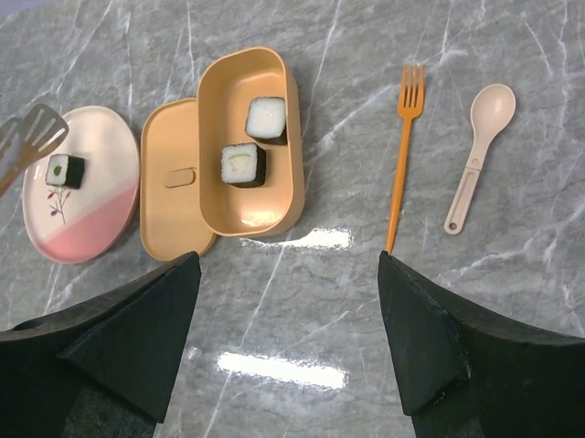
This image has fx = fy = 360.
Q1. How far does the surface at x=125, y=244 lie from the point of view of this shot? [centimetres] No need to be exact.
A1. 44 centimetres

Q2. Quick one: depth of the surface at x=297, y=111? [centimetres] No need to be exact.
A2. 35 centimetres

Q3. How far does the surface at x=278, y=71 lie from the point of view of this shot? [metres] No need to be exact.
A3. 0.38 metres

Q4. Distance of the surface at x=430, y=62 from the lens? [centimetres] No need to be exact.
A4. 34 centimetres

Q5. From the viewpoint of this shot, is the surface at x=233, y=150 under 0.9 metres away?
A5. Yes

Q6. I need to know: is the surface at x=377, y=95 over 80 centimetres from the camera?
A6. No

